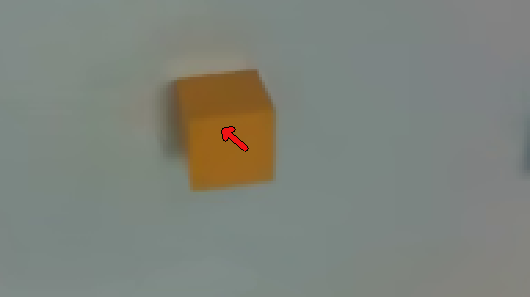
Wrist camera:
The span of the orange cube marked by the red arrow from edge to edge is 36 mm.
